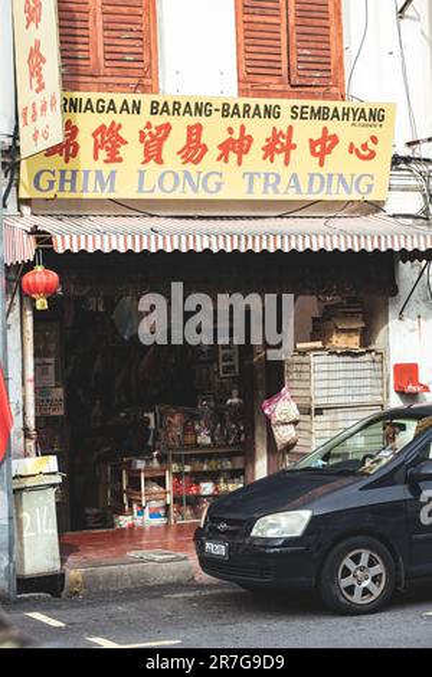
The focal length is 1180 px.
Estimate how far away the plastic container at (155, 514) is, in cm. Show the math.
Edge pixels: (154, 500), (154, 525)
Physical span ≈ 28.6 cm
Span in the image = 525 - 500 = 25 px
Distance = focal length · physical span / span in the image = 1180 · 28.6 / 25 = 1349.9 cm
